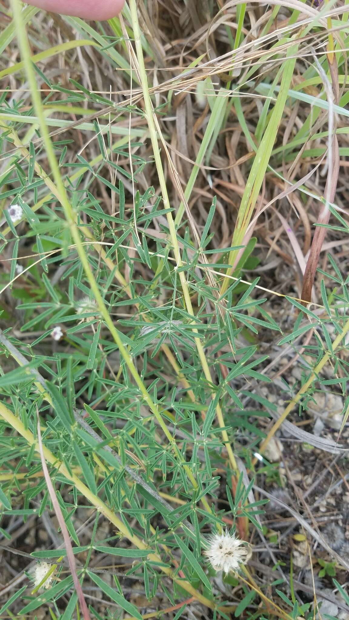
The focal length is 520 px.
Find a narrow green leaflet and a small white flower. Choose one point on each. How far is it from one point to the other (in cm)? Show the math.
Narrow green leaflet: at (193, 562), depth ≈ 17.2 cm
Small white flower: at (226, 552), depth ≈ 17.9 cm
Gap across the image ≈ 1.2 cm
Depth gap = 17.9 − 17.2 = 0.7 cm
Total distance = √(gap across the image² + depth gap²) = √(1.2² + 0.7²) = 1.4 cm
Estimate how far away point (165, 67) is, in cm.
26.3
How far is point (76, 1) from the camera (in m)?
0.21
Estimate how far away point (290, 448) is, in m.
0.26
